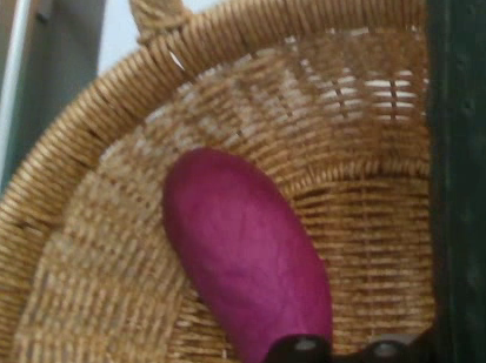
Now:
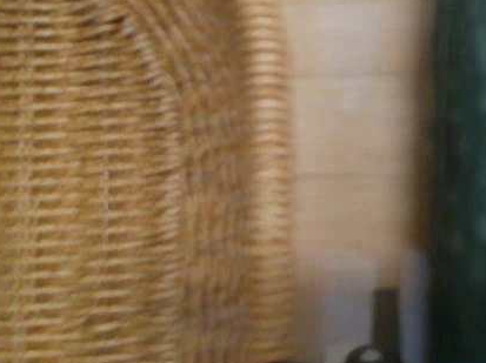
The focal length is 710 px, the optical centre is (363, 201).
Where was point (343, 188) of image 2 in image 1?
out of view
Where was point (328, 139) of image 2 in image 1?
out of view
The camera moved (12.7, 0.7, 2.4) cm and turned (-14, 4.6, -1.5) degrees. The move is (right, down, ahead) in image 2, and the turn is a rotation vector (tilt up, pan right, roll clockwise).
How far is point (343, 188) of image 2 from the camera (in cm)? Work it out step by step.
Match in image 1: out of view, so can't triangulate
Depth ≈ 22.1 cm
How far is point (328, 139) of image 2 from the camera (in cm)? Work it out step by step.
Match in image 1: out of view, so can't triangulate
Depth ≈ 22.3 cm
